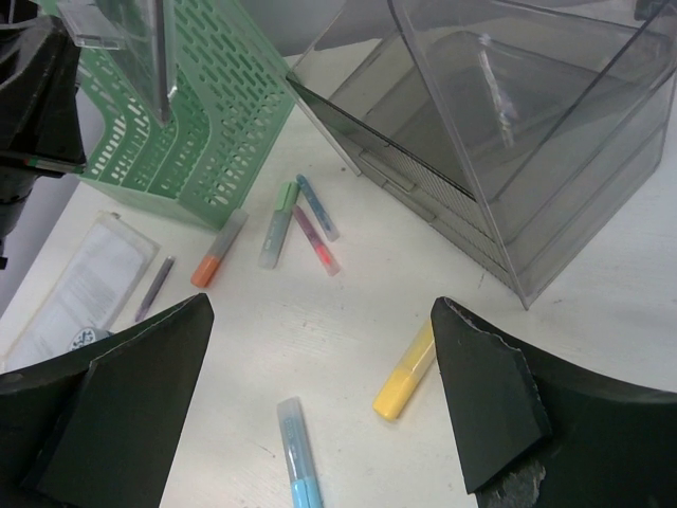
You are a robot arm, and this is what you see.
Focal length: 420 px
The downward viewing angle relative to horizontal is 50°.
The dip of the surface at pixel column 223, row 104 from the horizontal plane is 89°.
